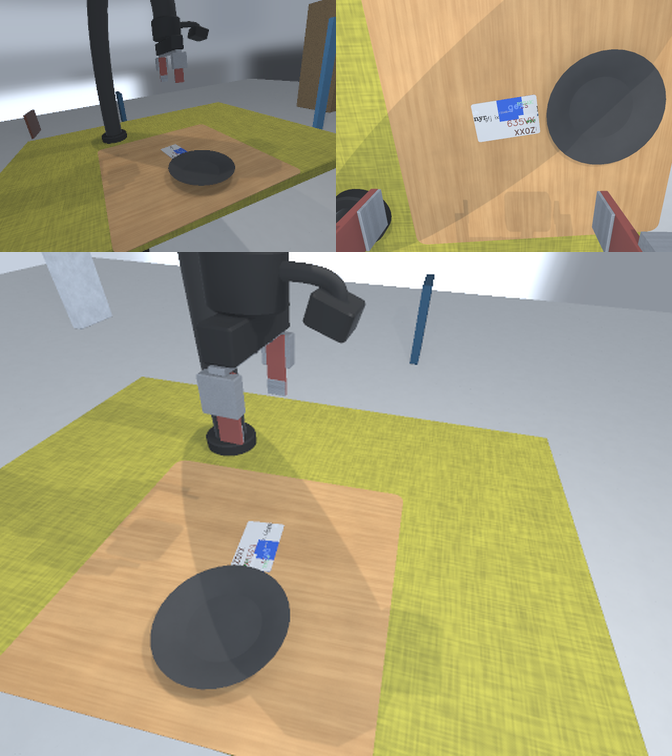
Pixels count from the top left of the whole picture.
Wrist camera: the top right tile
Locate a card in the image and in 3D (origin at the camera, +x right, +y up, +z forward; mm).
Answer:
[506, 118], at (3, 10, 304)

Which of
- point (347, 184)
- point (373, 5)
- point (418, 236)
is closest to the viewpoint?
point (373, 5)

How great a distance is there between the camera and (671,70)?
28.9cm

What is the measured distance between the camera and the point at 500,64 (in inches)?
11.10

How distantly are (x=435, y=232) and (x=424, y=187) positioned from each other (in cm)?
8.5

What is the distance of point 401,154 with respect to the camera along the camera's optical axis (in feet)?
1.048

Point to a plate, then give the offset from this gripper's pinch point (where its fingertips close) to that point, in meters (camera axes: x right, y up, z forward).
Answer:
(606,106), offset (0.141, 0.067, 0.183)

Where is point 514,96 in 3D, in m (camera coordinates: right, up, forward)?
(0.013, 0.038, 0.296)

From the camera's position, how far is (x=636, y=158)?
1.080 feet

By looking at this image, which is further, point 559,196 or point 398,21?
point 559,196

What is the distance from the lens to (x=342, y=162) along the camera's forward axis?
12.72 inches

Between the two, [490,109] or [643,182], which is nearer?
[490,109]

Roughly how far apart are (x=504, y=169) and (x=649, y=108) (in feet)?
0.682

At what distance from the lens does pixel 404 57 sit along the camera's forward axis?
0.908 ft

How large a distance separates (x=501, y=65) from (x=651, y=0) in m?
0.187

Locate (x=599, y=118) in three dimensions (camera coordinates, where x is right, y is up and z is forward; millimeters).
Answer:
(127, 10, 304)

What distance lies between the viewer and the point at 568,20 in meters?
0.267

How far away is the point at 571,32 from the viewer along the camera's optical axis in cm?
27.1

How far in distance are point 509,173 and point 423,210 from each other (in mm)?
148
